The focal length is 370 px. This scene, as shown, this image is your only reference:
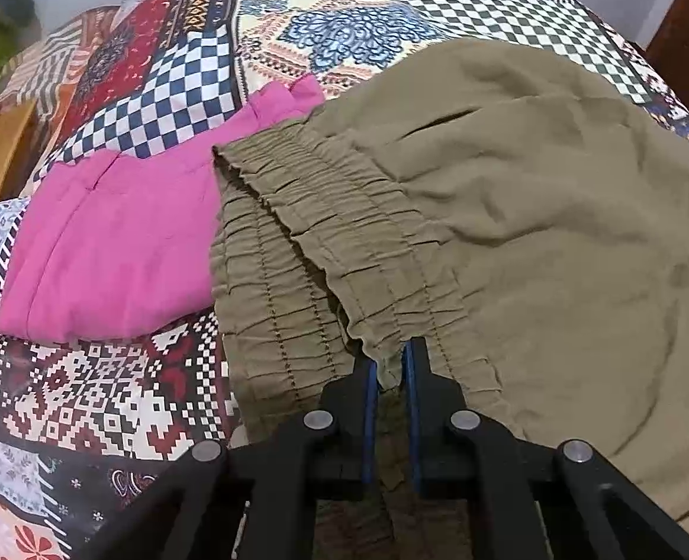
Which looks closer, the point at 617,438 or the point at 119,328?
the point at 617,438

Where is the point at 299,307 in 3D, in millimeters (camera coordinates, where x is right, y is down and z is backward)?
(-15, 9, -122)

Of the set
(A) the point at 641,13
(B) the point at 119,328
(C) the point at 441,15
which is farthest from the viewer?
(A) the point at 641,13

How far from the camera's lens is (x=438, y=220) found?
5.31 inches

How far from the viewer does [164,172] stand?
231mm

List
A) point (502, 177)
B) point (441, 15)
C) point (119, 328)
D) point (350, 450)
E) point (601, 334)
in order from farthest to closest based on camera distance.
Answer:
point (441, 15) > point (119, 328) > point (502, 177) > point (601, 334) > point (350, 450)

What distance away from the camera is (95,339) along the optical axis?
0.174 meters

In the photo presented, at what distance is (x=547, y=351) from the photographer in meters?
0.117

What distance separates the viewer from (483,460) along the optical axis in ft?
0.206

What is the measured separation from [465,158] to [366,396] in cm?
11.4

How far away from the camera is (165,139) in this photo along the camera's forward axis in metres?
0.262

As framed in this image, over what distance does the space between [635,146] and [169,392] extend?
298 millimetres

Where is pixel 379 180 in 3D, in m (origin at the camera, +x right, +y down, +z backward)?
(0.014, -0.040, -0.142)

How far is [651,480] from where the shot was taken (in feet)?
0.265

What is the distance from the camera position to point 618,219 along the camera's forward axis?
13.7 centimetres

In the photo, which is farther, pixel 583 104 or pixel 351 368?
pixel 583 104

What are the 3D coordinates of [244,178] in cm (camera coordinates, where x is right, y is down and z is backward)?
(-4.4, -4.3, -14.9)

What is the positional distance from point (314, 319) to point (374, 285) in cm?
2.3

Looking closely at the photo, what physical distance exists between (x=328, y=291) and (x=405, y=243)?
32 mm

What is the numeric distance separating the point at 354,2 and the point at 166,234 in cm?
30.6

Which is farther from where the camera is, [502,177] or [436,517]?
[502,177]

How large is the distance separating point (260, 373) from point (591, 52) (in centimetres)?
45.0

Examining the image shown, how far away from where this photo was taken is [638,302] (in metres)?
0.127
